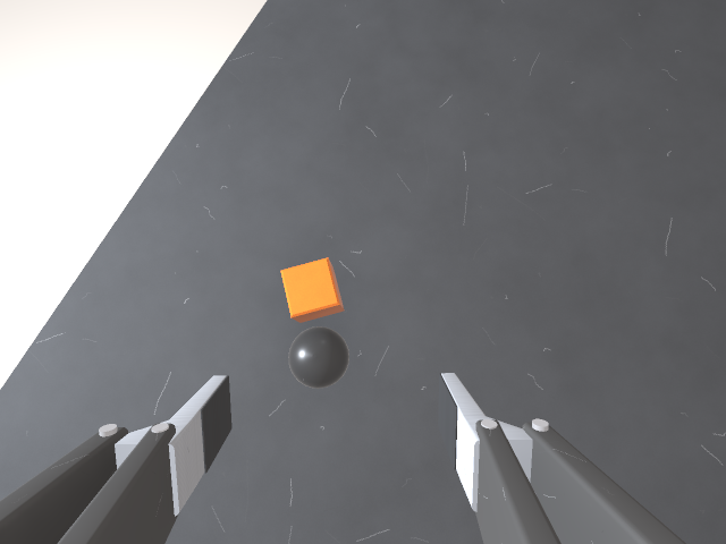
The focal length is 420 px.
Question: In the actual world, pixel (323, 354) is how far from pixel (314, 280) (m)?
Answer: 0.05

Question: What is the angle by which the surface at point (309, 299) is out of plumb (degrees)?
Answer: 90

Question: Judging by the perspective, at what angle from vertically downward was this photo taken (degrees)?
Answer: 14

